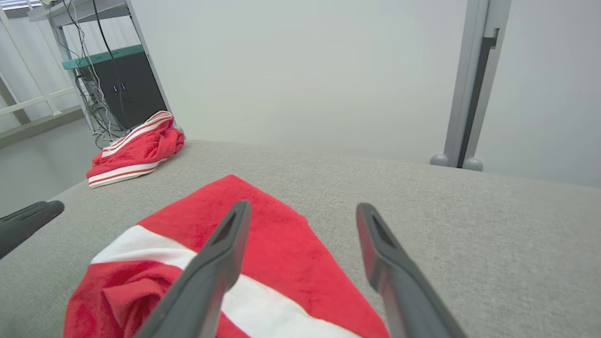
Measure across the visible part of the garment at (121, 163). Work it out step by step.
Physical size: about 17.7 cm
Opposite edges: (89, 185), (175, 128)
Apparent size = sqrt((175 - 89)^2 + (185 - 128)^2) = 103 px
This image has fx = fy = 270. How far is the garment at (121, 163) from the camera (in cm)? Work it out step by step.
Depth = focal length * physical size / apparent size = 270 * 17.7 / 103 = 46.4 cm
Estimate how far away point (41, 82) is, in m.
2.014
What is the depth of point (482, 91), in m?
0.528
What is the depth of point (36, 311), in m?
0.241
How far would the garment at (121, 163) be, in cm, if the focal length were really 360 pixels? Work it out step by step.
Depth = focal length * physical size / apparent size = 360 * 17.7 / 103 = 61.9 cm
